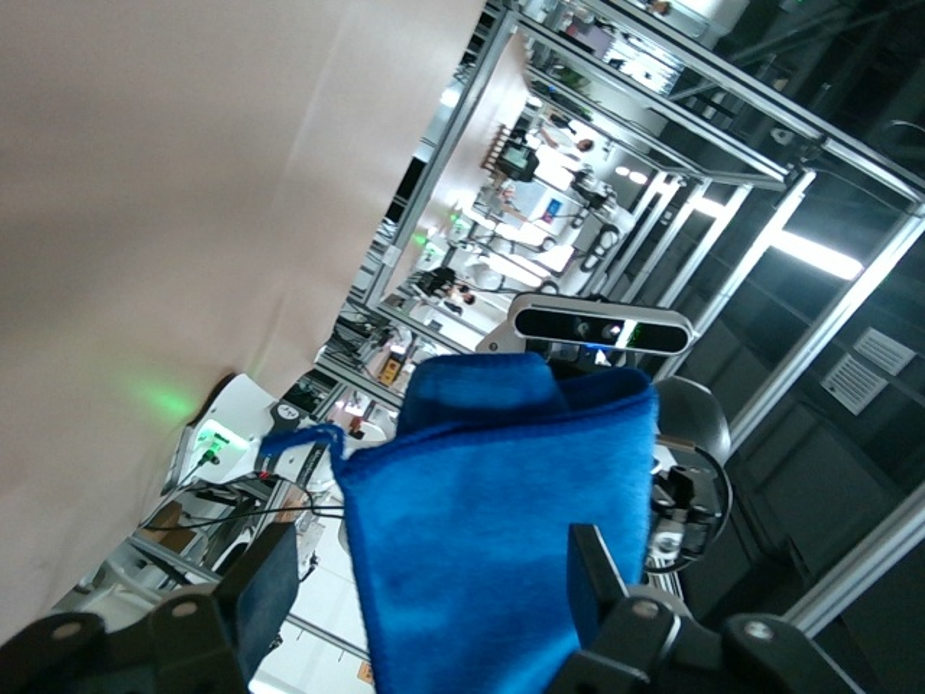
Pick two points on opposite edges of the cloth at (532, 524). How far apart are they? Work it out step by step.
Actual size ≈ 11.1 cm
Endpoints: (347, 524), (646, 524)
Size in the image = 646 − 347 = 299 px
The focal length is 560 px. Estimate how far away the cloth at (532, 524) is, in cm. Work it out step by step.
Distance = focal length × actual size / size in the image = 560 × 11.1 / 299 = 20.8 cm
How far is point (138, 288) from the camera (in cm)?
55.7
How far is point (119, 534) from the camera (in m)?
0.845
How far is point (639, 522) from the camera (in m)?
0.211
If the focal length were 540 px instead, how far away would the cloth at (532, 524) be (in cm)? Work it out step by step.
Distance = focal length × actual size / size in the image = 540 × 11.1 / 299 = 20.0 cm
